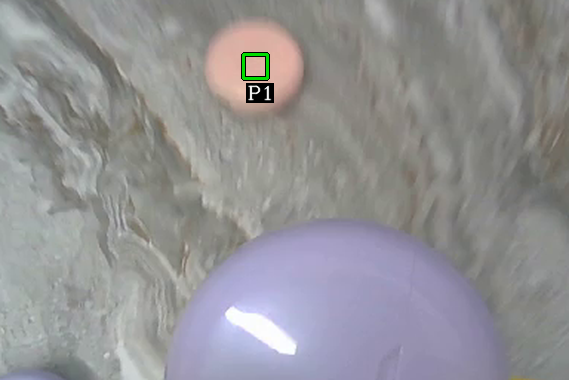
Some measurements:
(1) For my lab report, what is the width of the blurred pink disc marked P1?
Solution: 2 inches.
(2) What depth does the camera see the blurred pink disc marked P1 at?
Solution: 11 inches.
